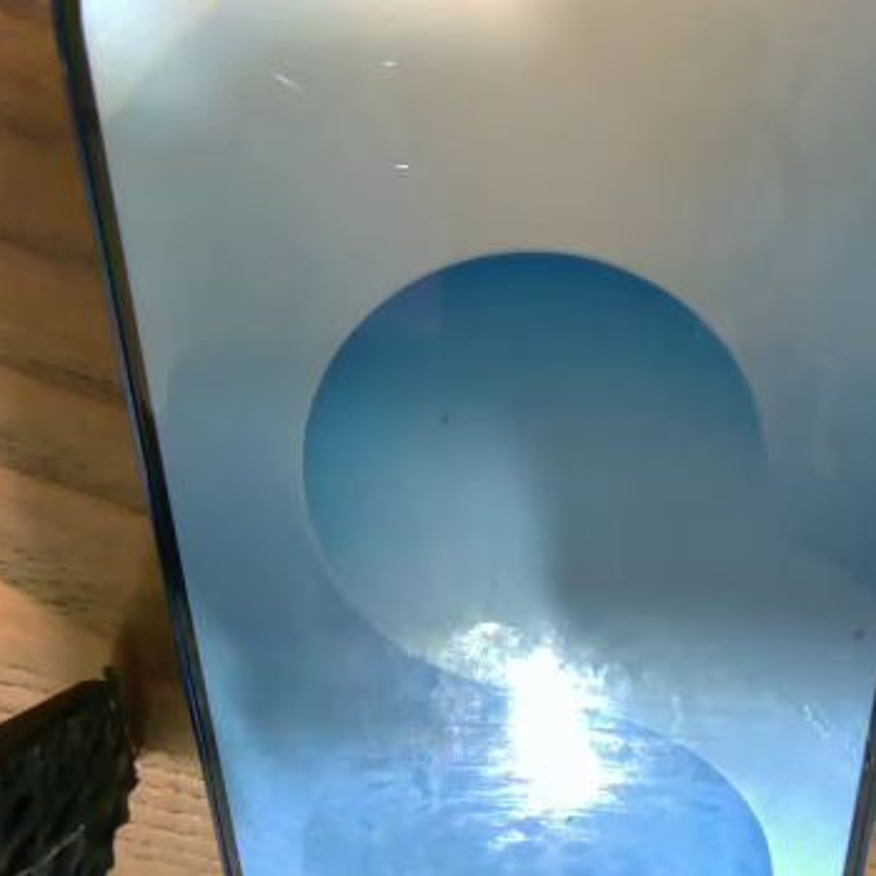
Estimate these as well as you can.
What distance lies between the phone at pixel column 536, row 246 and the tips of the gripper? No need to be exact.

0.06 m

